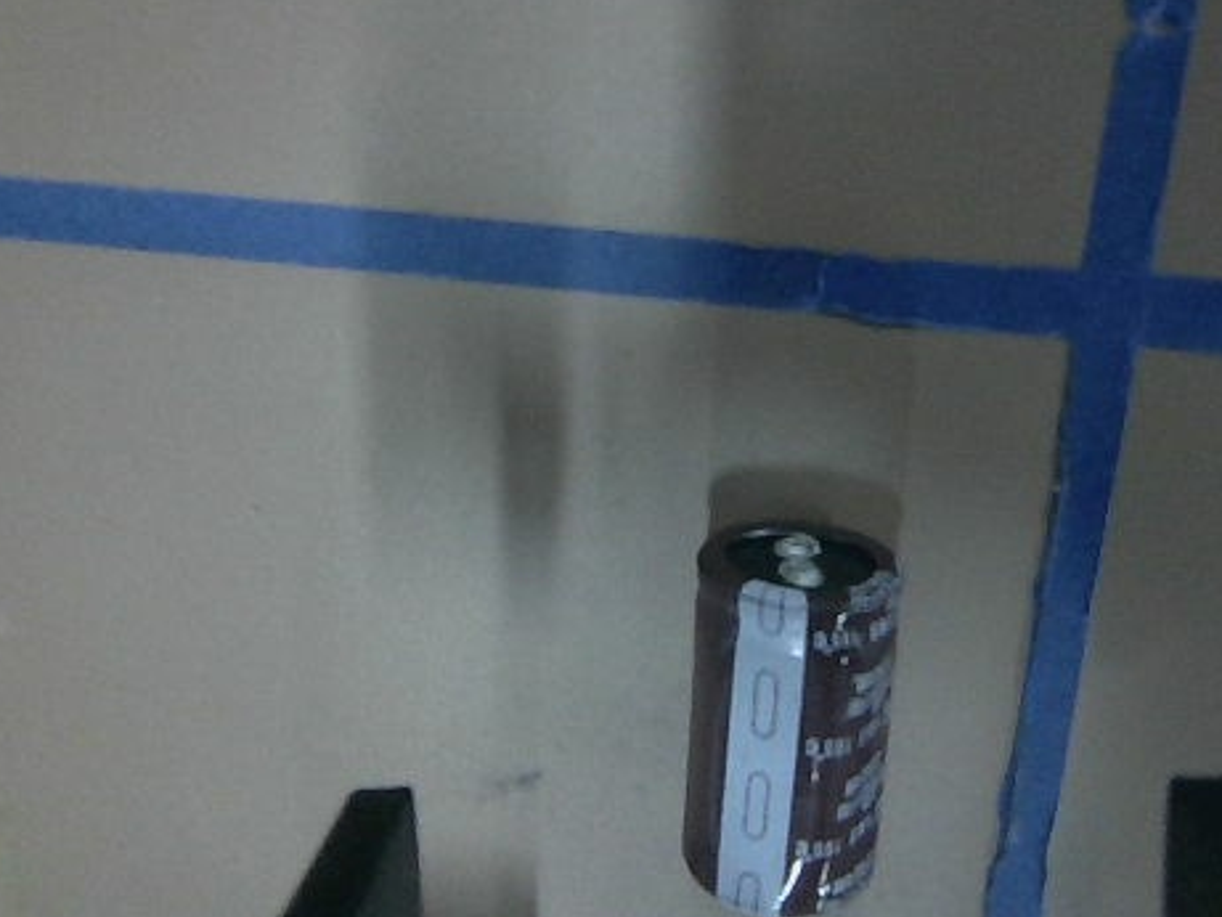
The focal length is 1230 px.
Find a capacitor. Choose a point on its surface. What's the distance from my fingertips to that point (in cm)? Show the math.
Where the fingertips would meet: pixel (780, 810), depth ≈ 16.0 cm
Capacitor: pixel (796, 716), depth ≈ 16.8 cm
Forward = object depth − fingertip depth = 16.8 − 16.0 = 0.8 cm
Right of the fingertips ≈ 0.3 cm
Down from the fingertips ≈ -1.0 cm
Straight-line distance = √(forward² + right² + down²) = √(0.8² + 0.3² + (-1.0)²) = 1.3 cm
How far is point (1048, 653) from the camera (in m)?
0.194
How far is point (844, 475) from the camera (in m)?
0.191
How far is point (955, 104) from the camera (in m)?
0.175
